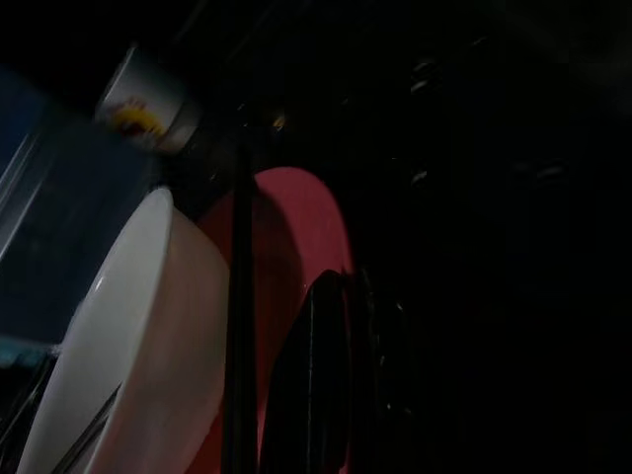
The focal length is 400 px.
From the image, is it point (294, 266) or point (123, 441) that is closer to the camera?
point (123, 441)

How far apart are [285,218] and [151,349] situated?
7.5 centimetres

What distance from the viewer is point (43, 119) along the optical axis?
0.342 meters

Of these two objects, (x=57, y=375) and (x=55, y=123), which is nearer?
(x=57, y=375)

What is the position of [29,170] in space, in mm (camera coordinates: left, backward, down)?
(233, -321, -50)

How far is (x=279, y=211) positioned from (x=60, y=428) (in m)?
0.152

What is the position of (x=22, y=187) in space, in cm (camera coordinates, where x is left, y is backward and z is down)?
(23.5, -31.6, -3.6)

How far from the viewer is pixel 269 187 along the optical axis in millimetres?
168

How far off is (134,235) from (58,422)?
0.318ft

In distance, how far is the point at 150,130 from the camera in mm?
374

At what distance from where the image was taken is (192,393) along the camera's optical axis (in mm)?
117

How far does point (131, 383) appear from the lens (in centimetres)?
9.9

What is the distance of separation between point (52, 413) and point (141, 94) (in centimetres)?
27.2

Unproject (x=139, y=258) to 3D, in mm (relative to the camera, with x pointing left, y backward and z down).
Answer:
(96, -214, 14)

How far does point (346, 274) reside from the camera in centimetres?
10.0

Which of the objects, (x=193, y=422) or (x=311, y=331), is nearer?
(x=311, y=331)

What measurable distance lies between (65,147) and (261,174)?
0.268m

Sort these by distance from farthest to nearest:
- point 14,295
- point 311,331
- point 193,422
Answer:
point 14,295 → point 193,422 → point 311,331

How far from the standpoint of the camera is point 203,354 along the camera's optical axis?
0.121 metres

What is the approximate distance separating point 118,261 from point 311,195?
0.135 m

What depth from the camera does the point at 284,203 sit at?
6.37 inches

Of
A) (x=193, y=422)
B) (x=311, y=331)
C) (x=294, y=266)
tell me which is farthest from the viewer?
(x=294, y=266)

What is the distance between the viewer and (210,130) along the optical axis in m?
0.341
